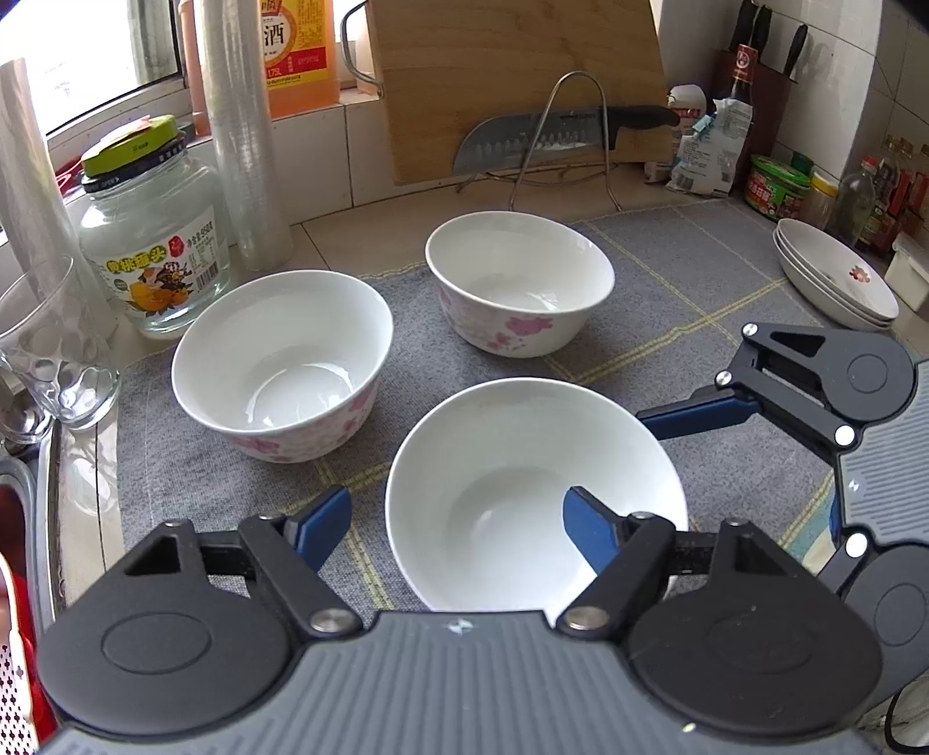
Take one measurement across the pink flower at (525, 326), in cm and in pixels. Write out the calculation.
True span ~ 2.3 cm
Edges: (506, 326), (551, 326)
Span in the image = 551 - 506 = 45 px
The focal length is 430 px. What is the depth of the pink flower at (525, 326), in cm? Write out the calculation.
Depth = focal length * true span / span in the image = 430 * 2.3 / 45 = 22.0 cm
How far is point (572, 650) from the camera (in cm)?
4.9
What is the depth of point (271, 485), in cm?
19.5
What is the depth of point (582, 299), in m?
0.261
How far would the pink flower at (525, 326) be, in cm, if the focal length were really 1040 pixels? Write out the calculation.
Depth = focal length * true span / span in the image = 1040 * 2.3 / 45 = 53.2 cm
